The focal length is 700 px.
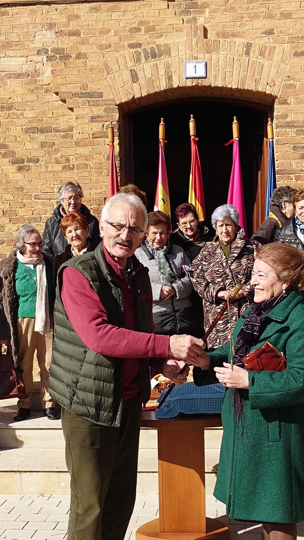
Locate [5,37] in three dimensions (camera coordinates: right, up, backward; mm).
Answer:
(-1743, 2749, -8632)

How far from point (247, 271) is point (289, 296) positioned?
2.54 m

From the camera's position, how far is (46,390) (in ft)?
21.3

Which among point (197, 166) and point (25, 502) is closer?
point (25, 502)

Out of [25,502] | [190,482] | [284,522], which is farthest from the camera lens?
[25,502]

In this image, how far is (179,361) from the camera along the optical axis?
3690 millimetres

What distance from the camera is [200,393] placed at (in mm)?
4413

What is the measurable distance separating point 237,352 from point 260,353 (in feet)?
0.63

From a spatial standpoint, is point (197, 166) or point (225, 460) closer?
point (225, 460)

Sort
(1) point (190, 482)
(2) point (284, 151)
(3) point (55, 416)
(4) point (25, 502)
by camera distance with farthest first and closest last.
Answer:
(2) point (284, 151) → (3) point (55, 416) → (4) point (25, 502) → (1) point (190, 482)

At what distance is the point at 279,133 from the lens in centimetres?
812

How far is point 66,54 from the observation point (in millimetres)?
8481

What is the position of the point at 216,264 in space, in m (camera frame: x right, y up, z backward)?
(0.55, 0.04, -5.96)

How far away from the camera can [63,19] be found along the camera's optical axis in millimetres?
8525

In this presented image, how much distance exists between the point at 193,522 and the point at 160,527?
0.23 m

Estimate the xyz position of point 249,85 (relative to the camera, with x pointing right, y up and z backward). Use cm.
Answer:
(113, 212, -821)

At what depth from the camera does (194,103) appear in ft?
30.9

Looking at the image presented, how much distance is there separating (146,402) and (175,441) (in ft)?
2.16

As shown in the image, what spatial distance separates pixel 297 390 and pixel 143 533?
190 centimetres

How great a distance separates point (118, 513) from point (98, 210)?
5.04 metres

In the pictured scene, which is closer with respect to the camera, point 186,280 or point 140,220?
point 140,220

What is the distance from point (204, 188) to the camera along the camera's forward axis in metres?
11.5

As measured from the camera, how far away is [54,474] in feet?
17.8
